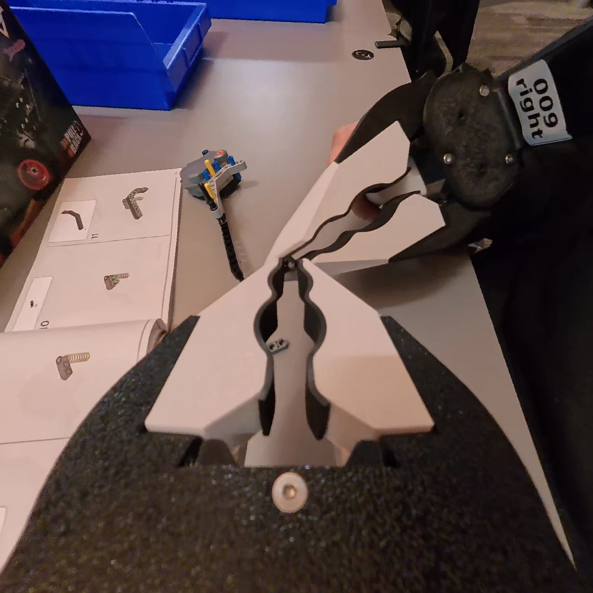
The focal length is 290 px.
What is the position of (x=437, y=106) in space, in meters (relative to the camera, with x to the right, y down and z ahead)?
(0.074, -0.100, 0.154)

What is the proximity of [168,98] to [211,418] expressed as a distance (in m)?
0.442

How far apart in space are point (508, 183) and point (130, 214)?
1.033 ft

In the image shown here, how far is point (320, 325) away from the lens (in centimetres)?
9.7

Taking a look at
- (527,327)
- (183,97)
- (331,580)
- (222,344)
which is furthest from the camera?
(183,97)

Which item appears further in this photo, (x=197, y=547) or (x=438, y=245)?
(x=438, y=245)

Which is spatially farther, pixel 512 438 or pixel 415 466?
pixel 512 438

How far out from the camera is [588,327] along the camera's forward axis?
0.192 metres

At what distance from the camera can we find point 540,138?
6.13 inches

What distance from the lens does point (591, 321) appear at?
192 mm

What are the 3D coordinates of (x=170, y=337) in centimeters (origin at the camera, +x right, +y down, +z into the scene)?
(-3.8, 1.2, 8.7)

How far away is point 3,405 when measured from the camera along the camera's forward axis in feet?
0.602

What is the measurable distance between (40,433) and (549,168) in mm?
402

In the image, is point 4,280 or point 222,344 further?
point 4,280

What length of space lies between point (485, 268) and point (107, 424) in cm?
31.9

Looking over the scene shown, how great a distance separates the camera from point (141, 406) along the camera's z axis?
0.068 m

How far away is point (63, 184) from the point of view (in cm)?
31.0

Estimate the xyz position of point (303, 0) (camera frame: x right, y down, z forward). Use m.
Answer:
(0.013, -0.525, 0.510)

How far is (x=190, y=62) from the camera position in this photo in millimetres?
387

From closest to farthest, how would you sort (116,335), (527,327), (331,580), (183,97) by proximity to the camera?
(331,580) < (116,335) < (527,327) < (183,97)

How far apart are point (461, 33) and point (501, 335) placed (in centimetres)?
109.4

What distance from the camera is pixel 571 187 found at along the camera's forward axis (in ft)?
0.706

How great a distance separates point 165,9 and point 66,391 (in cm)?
55.3
